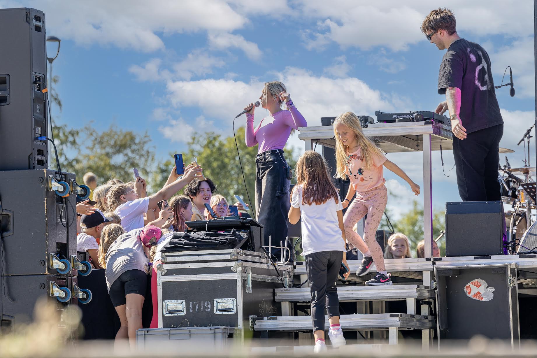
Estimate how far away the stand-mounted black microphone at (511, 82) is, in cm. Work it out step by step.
Edges: (510, 67), (512, 97)
Actual size parallel to the image plane ≈ 36.1 cm
Size in pixels = √((512 - 510)² + (97 - 67)²) = 30 px
Focal length ≈ 1330 px
Depth = focal length · actual size / size in pixels = 1330 · 36.1 / 30 = 1600.4 cm
